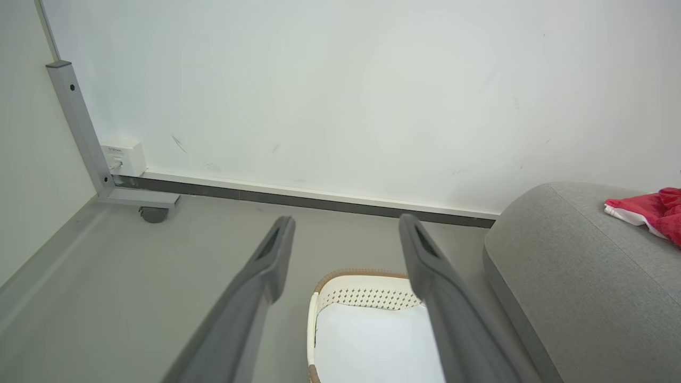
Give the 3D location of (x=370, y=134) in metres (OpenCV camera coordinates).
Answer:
(0.082, -0.191, 0.723)

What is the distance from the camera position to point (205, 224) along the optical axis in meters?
0.730

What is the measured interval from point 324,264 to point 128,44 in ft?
2.295

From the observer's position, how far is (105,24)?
1.768 ft

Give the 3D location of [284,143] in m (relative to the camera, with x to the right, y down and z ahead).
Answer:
(-0.157, -0.166, 0.730)

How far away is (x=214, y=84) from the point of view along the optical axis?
629 mm

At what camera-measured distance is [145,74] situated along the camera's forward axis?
0.605m

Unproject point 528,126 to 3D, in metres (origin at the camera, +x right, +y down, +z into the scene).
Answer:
(0.537, -0.219, 0.725)

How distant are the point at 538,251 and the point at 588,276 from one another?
0.341ft

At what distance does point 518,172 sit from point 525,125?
0.528 feet

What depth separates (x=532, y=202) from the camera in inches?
22.77

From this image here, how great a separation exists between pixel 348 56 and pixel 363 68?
0.045m

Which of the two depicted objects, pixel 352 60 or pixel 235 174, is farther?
pixel 235 174

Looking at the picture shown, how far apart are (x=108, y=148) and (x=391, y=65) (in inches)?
29.95

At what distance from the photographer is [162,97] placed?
640 mm

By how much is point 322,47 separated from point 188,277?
2.024 feet

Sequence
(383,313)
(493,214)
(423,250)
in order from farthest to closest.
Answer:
(493,214) → (383,313) → (423,250)

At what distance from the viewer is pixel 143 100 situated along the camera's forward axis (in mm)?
641

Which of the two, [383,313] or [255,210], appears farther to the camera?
[255,210]

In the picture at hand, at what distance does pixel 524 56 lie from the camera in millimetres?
614

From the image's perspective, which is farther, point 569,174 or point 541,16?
point 569,174

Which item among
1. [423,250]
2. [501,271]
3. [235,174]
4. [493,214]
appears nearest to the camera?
[423,250]

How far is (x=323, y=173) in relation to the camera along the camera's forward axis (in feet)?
2.603
